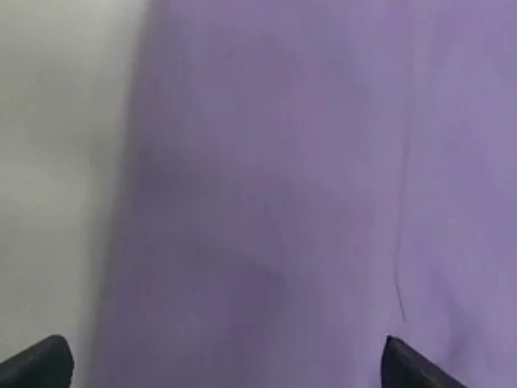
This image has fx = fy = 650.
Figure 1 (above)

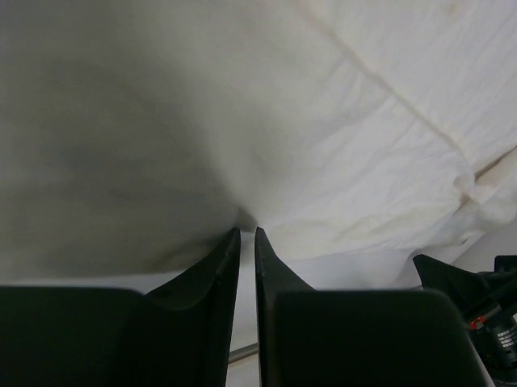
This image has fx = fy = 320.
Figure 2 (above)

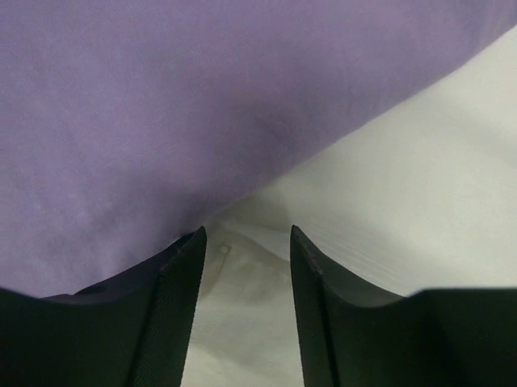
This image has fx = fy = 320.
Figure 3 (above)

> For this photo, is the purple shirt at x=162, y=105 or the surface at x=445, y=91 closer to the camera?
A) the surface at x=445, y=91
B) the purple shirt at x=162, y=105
B)
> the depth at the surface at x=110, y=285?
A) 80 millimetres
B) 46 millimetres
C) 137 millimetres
A)
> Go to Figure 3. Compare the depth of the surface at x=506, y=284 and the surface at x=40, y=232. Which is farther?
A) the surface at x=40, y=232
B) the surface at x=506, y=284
B)
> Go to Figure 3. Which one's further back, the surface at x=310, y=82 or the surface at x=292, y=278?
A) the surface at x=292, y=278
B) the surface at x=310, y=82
A)
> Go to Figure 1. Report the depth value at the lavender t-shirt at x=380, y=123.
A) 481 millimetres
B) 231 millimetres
B)
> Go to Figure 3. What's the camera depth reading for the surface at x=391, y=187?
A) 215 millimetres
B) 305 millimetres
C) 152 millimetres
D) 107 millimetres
C)
